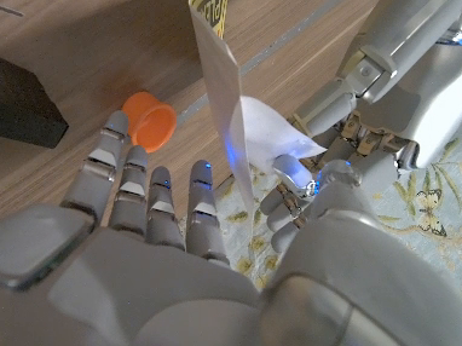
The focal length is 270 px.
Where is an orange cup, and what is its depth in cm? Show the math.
Position in the image: (152, 115)
Edge pixels: (122, 106), (170, 136)
Span in the image = sqrt((170 - 122)^2 + (136 - 106)^2) = 57 px
Actual span ≈ 6.0 cm
Depth = focal length * actual span / span in the image = 270 * 6.0 / 57 = 28.4 cm
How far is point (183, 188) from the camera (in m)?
0.505
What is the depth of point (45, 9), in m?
0.192
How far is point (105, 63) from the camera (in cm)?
24.8
